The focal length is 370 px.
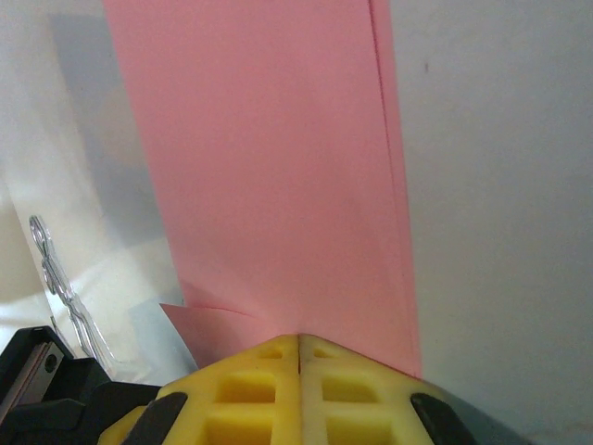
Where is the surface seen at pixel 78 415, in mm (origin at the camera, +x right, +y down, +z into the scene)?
(-62, 56, 104)

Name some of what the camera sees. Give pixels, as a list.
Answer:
- wire clip (58, 273)

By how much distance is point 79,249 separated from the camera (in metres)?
0.285

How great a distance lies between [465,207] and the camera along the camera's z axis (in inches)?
2.07

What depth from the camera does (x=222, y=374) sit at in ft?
0.233

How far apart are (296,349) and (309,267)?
0.061 feet

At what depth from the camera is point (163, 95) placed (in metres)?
0.106

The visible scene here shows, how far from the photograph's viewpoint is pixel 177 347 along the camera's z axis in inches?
6.93

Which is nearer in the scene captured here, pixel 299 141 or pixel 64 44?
pixel 299 141

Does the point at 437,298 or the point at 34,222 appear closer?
the point at 437,298

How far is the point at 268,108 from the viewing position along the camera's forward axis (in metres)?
0.075

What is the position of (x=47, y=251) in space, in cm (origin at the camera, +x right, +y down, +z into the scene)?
(-27.9, 3.3, 40.7)

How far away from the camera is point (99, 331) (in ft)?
1.072

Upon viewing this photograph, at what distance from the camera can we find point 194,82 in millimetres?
93

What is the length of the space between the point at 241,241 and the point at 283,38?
0.171ft

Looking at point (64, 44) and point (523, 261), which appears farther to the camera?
point (64, 44)

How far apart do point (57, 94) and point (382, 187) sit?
207 mm

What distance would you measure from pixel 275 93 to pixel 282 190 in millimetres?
20
